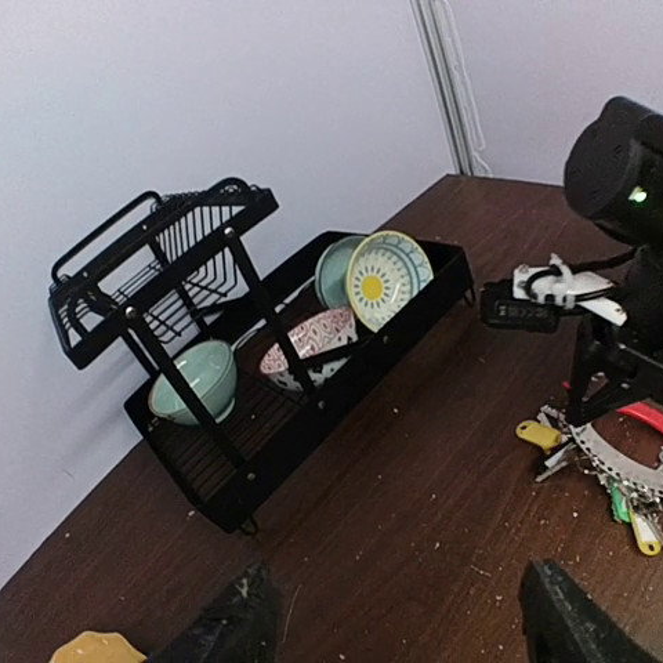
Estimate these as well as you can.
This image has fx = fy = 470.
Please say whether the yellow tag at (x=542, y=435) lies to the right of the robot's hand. yes
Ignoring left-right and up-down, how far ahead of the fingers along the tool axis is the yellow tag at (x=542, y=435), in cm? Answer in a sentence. Ignoring sideways offset, the yellow tag at (x=542, y=435) is ahead of the fingertips along the tool axis by 26.9 cm.
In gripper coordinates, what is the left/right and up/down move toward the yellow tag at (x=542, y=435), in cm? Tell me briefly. Go 12.6 cm to the right and 15.7 cm down.
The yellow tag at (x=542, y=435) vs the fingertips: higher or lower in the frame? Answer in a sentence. In the frame, the yellow tag at (x=542, y=435) appears higher than the fingertips.
